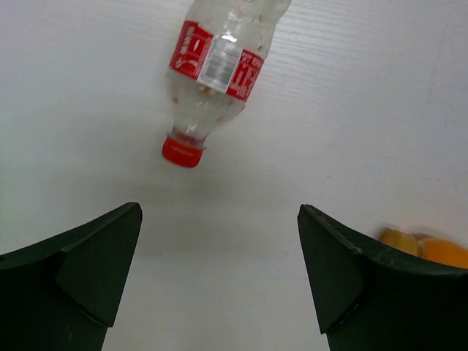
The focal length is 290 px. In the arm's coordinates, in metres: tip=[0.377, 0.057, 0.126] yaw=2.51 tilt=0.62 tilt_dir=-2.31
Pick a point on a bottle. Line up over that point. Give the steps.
Bottle: at (220, 55)
Spot straight below the gripper: (213, 163)
Gap right in the picture ~ 0.004 m
Gap up in the picture ~ 0.083 m
Picture right, in the arm's axes = (cos(yaw), sin(yaw)) = (cos(2.51), sin(2.51)) = (-0.807, 0.590)
Picture up, in the arm's axes = (-sin(yaw), cos(yaw)) = (-0.590, -0.807)
Move = gap right * picture right + gap up * picture up = 0.004 * (-0.807, 0.590) + 0.083 * (-0.590, -0.807) = (-0.052, -0.065) m
Target = tip + move = (0.377, 0.057) + (-0.052, -0.065) = (0.325, -0.008) m
Distance to move = sqrt((-0.052)**2 + (-0.065)**2) = 0.083 m
Already lined up (within 0.02 m)? 0.083 >= 0.02, so no
